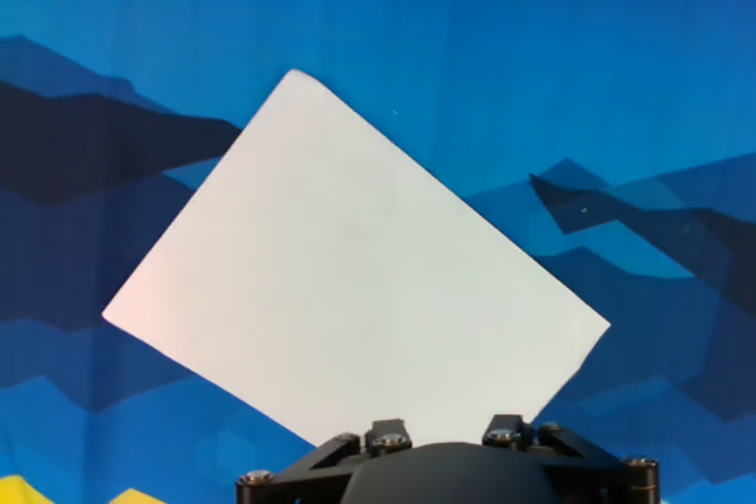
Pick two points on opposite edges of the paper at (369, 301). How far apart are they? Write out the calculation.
Actual size ≈ 21.0 cm
Edge pixels: (278, 420), (453, 194)
Size in the image = √((453 - 278)² + (420 - 194)²) = 286 px
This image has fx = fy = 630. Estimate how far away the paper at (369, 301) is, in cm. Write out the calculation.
Depth = focal length · actual size / size in the image = 630 · 21.0 / 286 = 46.3 cm
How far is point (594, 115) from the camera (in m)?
0.450
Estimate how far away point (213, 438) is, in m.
0.464
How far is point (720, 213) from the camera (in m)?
0.486
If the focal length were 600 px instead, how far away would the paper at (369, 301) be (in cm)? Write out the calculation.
Depth = focal length · actual size / size in the image = 600 · 21.0 / 286 = 44.1 cm
